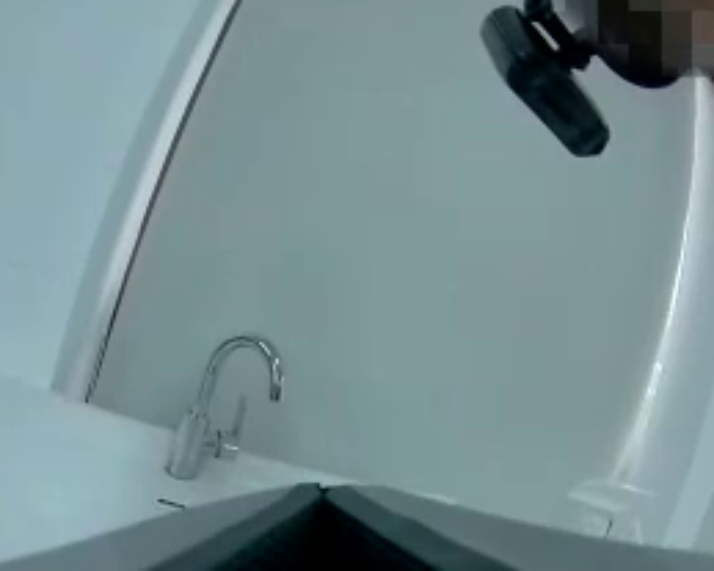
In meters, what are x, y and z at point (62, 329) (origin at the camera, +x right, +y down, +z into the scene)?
(-0.498, 0.075, 0.604)

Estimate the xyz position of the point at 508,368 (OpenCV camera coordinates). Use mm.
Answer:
(390, 210, 1034)

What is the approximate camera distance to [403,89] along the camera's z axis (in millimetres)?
973

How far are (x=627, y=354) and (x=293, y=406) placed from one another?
101.5 centimetres

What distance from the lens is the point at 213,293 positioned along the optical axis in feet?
2.74

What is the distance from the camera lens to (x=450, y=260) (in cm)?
99.1

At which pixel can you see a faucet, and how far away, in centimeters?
(188,445), 58.9 centimeters

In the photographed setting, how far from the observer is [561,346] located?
1087mm

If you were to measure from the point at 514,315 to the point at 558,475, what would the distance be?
502 millimetres

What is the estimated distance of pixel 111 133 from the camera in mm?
633

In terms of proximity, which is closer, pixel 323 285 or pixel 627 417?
pixel 323 285

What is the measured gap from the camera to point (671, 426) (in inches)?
44.47

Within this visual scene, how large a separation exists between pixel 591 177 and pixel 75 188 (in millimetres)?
1289

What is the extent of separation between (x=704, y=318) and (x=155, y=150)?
64.25 inches

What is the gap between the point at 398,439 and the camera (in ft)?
3.09

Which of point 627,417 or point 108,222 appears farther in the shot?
point 627,417

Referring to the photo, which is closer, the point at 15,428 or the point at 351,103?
the point at 15,428

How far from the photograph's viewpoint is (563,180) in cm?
110.1
